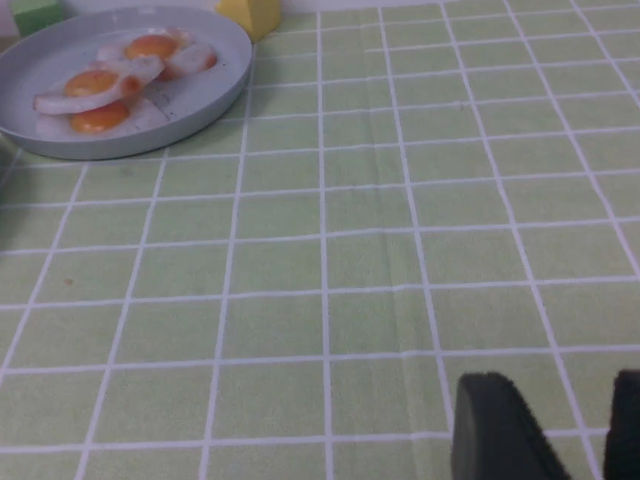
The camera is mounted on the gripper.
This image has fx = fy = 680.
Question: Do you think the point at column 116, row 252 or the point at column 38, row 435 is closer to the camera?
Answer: It's the point at column 38, row 435.

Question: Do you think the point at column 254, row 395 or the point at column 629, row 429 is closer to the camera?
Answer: It's the point at column 629, row 429.

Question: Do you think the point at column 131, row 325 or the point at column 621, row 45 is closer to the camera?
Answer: It's the point at column 131, row 325.

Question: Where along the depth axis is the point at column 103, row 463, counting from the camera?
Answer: Approximately 258 millimetres.

